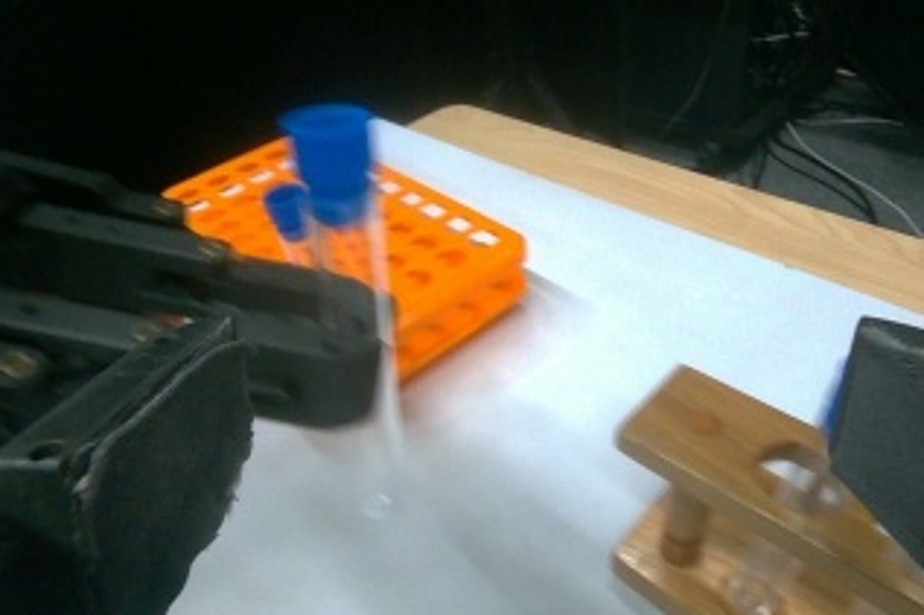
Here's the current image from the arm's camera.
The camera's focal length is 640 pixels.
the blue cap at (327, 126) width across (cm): 1.4
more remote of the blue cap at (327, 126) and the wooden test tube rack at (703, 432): wooden test tube rack
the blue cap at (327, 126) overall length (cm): 2.2
